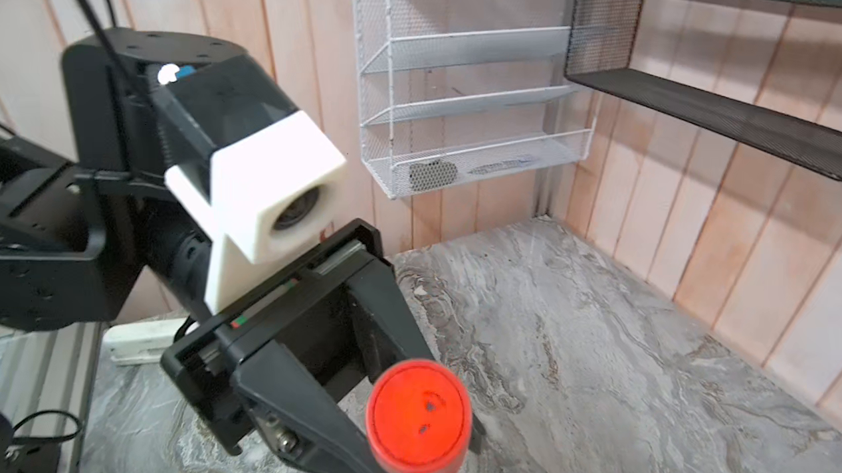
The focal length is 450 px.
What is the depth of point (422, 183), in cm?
58.9
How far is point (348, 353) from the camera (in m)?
0.212
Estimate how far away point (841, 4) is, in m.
0.342
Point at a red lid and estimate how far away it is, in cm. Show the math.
Position in the image: (420, 403)
Opposite edges: (366, 417), (470, 417)
Size in the image = 470 - 366 = 104 px
Real size ≈ 3.2 cm
Depth = focal length · real size / size in the image = 450 · 3.2 / 104 = 13.8 cm
